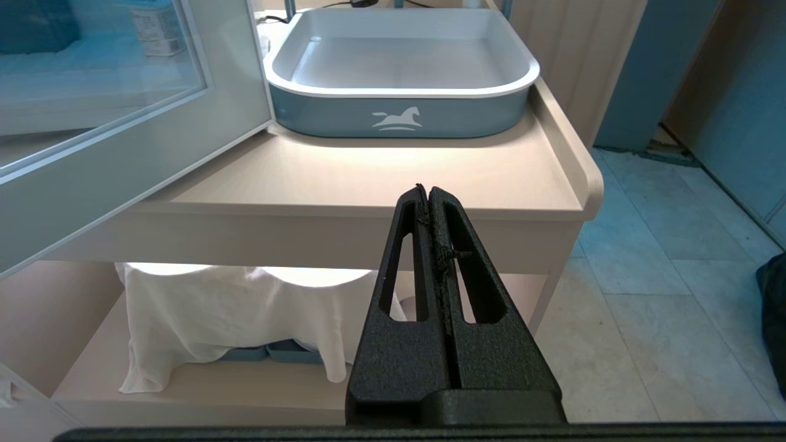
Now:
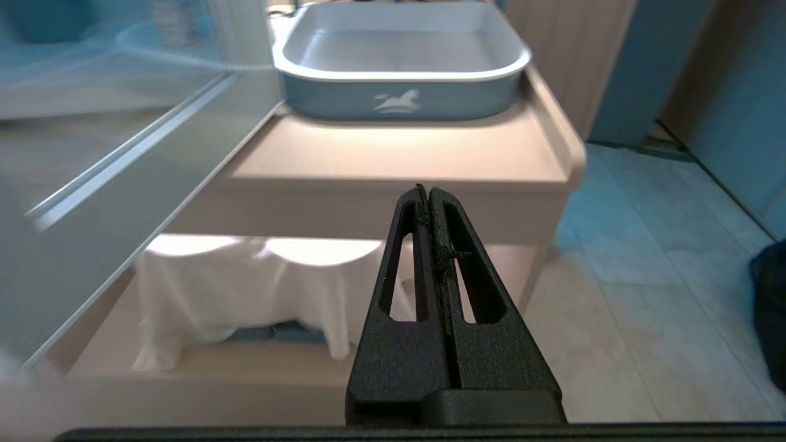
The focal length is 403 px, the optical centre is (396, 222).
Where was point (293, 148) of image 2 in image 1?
[285, 171]
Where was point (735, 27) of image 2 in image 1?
[741, 30]
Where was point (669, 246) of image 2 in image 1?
[674, 254]
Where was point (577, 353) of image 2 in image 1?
[581, 367]
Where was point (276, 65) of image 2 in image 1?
[267, 78]
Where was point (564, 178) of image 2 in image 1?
[579, 207]
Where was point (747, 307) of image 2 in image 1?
[754, 319]
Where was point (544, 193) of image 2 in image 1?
[557, 221]
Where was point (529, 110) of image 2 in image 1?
[539, 127]
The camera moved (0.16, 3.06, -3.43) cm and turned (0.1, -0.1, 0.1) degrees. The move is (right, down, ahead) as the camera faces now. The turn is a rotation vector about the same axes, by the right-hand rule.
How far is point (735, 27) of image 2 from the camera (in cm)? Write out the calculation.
Match in image 1: (741, 30)
Lens distortion: small
Corrected for the turn = (741, 30) rotated by (-0.1, 0.1, -0.1) degrees = (742, 30)
Parallax in x = 742 - 735 = 7 px, too small to triangulate
Depth by eye ≈ 172.1 cm
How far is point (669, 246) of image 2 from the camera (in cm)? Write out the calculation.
Match in image 1: (674, 254)
Lens distortion: small
Corrected for the turn = (674, 254) rotated by (-0.1, 0.1, -0.1) degrees = (675, 254)
Parallax in y = 254 - 246 = 8 px, too small to triangulate
Depth by eye ≈ 150.4 cm
